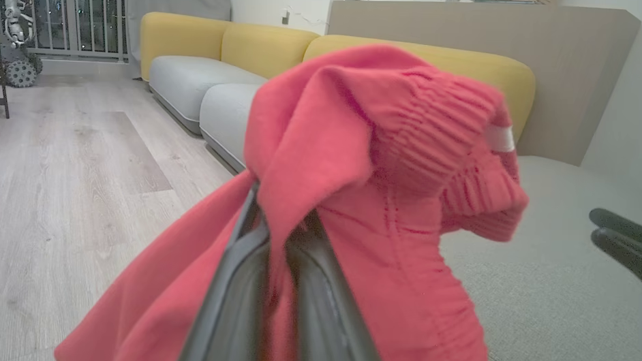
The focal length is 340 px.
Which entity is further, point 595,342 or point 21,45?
point 21,45

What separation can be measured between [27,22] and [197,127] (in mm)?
1909

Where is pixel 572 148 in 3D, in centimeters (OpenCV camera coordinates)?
(91.4, -11.8, 127.8)

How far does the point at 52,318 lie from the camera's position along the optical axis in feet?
2.250

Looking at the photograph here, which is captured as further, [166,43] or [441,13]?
[166,43]

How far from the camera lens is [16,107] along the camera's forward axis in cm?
183.8

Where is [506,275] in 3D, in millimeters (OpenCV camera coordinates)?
(264, 135, 517)

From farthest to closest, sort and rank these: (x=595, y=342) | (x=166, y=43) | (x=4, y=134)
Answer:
(x=166, y=43), (x=4, y=134), (x=595, y=342)

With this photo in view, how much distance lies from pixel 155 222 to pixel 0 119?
1.428 m

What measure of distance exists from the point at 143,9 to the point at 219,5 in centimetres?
75.6

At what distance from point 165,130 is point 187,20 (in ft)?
4.158

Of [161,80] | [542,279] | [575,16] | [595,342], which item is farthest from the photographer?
[161,80]

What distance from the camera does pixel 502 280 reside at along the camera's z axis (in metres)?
0.505

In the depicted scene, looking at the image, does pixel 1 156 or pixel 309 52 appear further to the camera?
pixel 309 52

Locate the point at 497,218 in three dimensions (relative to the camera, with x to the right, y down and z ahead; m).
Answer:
(0.061, 0.013, 0.123)

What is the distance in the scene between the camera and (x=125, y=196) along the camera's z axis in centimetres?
116.6

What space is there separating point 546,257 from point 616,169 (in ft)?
3.626

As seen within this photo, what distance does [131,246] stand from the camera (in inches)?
36.97

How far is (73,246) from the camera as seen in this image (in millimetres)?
891

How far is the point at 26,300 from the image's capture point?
0.707 metres

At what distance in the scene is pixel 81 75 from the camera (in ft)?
9.445

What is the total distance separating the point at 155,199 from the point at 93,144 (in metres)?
0.662

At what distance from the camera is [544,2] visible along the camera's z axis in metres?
1.379
